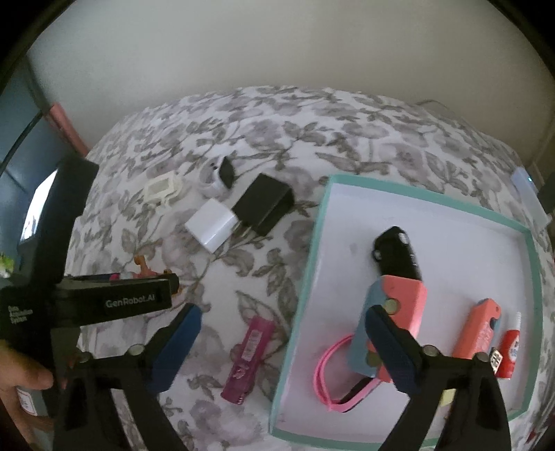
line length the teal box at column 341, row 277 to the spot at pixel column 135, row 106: 886 mm
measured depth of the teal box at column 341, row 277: 178 mm
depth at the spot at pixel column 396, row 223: 191 mm
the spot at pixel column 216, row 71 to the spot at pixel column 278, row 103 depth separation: 61 mm
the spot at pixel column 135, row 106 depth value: 536 mm
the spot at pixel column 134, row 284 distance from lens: 104 mm
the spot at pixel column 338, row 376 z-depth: 142 mm
